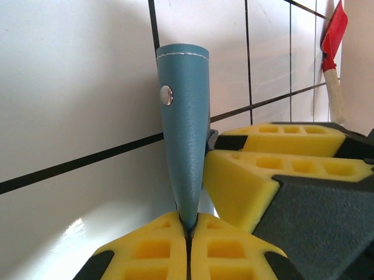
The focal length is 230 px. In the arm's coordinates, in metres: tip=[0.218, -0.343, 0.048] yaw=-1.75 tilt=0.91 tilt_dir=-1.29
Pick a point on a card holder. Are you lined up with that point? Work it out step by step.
Card holder: at (182, 146)
Spot straight below the gripper: (132, 202)
Offset right in the picture: about -0.012 m (as if seen from straight overhead; perspective puts the point's pixel right of the landing spot)
Offset up in the picture: about 0.034 m
Picture right, in the arm's axes = (cos(yaw), sin(yaw)) = (cos(-1.75), sin(-1.75)) = (-0.178, -0.984)
Picture up, in the arm's axes = (-sin(yaw), cos(yaw)) = (0.984, -0.178)
Move = offset right * picture right + offset up * picture up = -0.012 * (-0.178, -0.984) + 0.034 * (0.984, -0.178) = (0.036, 0.006) m
New position = tip + move = (0.218, -0.343) + (0.036, 0.006) = (0.254, -0.337) m
Distance to move = sqrt(0.036^2 + 0.006^2) = 0.036 m
Lined up (within 0.02 m)? 0.036 >= 0.02, so no
